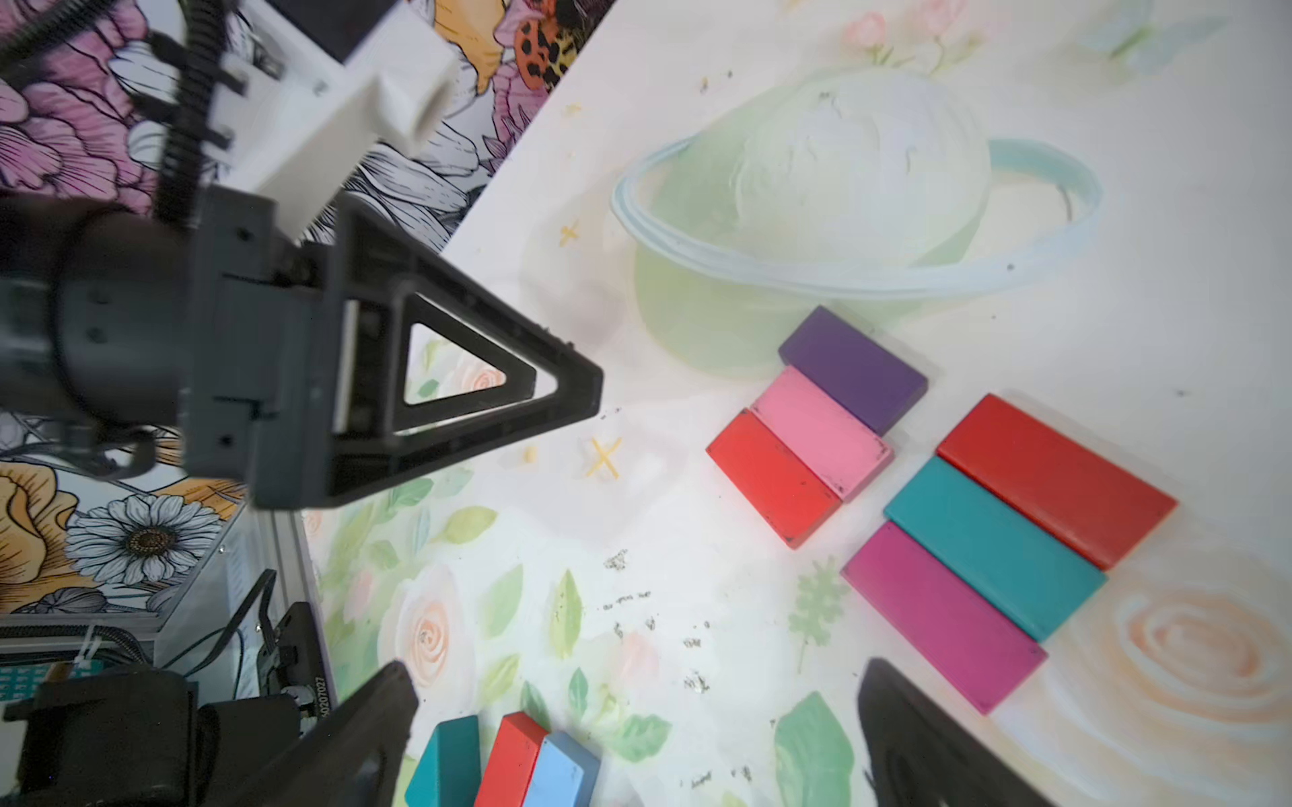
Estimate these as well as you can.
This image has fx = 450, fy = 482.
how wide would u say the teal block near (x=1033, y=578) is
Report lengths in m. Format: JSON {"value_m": 0.029}
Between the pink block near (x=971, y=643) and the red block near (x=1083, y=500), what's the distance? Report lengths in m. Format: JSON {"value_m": 0.059}
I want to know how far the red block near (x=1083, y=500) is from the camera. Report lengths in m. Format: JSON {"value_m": 0.154}
